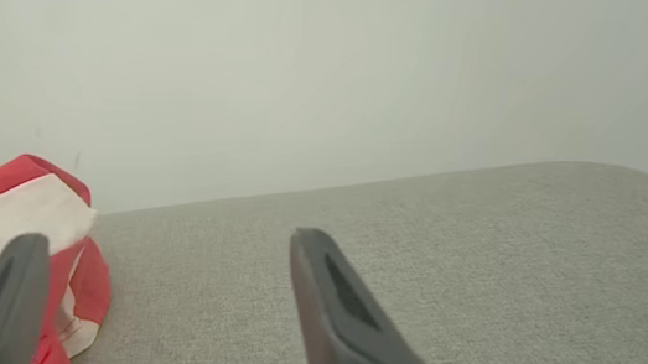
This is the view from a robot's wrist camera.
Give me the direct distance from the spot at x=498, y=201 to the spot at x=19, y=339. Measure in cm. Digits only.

42.7

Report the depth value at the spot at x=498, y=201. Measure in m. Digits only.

0.473

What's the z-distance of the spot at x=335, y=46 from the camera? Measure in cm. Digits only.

64.3

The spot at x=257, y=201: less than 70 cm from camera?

yep

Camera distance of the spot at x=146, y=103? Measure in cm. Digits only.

62.2

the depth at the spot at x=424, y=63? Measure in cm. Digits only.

66.6

